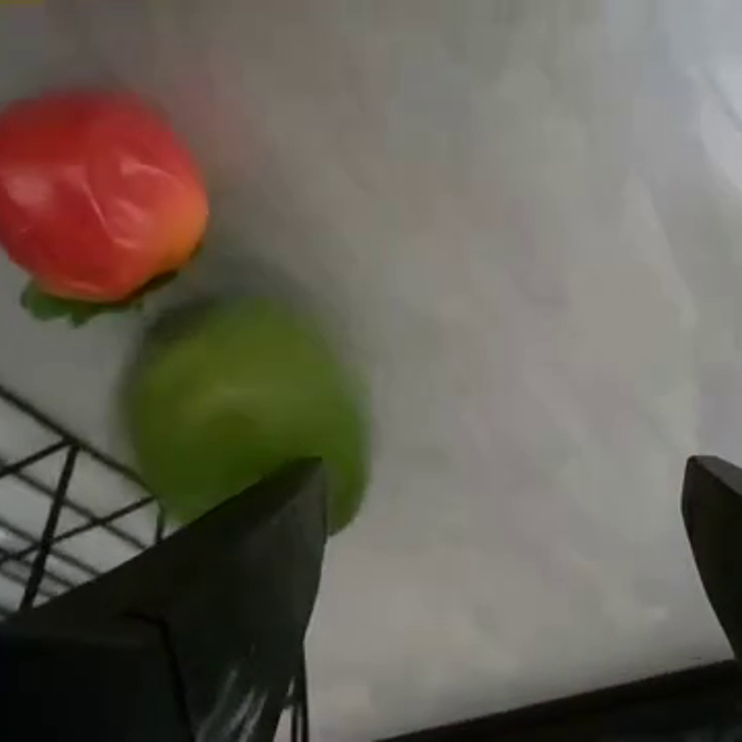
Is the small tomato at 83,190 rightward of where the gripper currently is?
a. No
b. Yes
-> a
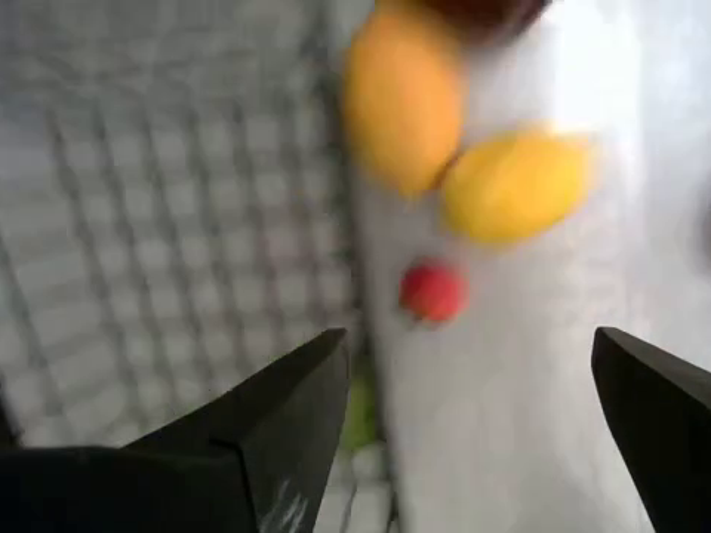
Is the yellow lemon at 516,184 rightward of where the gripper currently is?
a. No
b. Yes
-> b
